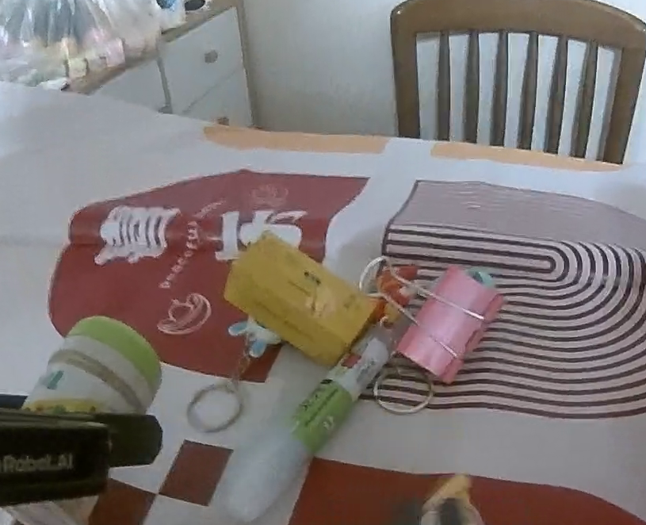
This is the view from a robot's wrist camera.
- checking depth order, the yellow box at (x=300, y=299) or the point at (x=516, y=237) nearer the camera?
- Pretty sure it's the yellow box at (x=300, y=299).
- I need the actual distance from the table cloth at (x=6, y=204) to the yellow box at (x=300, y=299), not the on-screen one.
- 39.4 centimeters
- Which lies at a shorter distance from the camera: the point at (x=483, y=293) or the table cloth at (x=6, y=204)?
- the point at (x=483, y=293)
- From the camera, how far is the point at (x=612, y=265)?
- 32.2 centimeters, roughly.
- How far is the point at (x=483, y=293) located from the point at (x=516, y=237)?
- Estimated: 7.9 centimeters.
